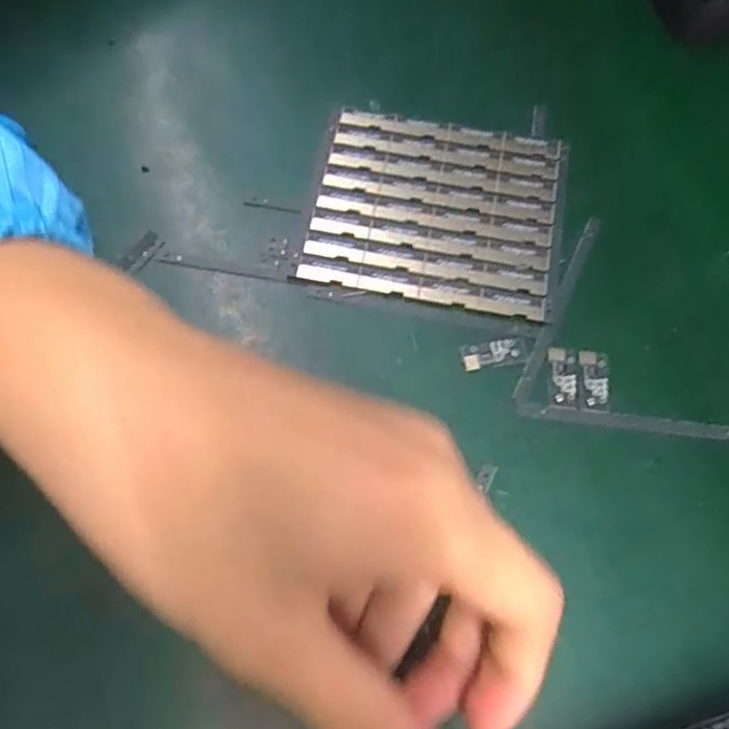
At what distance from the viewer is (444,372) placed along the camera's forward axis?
0.903 ft

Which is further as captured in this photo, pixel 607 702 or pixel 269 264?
pixel 269 264

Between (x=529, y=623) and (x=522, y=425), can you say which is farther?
(x=522, y=425)

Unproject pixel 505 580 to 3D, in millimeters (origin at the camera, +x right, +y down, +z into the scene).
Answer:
(35, 53, 171)

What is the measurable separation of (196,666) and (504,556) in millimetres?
128

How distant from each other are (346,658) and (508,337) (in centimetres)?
15.4

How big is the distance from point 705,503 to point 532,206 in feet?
0.460

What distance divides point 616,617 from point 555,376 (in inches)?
3.55

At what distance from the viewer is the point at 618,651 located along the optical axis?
23.9 cm

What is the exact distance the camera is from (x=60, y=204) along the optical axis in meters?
0.208

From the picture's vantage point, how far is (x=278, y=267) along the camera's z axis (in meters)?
0.290

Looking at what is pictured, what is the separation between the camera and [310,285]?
11.33 inches

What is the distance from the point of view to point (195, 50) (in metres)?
0.343

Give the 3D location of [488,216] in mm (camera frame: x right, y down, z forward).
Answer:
(54, -64, 303)

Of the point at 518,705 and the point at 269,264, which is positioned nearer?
the point at 518,705

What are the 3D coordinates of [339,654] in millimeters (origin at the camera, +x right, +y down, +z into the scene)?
(-6, 68, 164)

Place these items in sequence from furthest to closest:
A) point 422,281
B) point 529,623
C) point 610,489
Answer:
point 422,281 → point 610,489 → point 529,623

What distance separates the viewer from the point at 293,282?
0.946 feet

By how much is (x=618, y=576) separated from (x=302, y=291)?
0.531 ft

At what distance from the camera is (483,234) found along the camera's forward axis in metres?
0.299

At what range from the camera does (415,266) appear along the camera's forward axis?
0.956 ft

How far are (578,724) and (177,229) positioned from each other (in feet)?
0.784

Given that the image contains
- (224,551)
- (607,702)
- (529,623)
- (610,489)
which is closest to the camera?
(224,551)
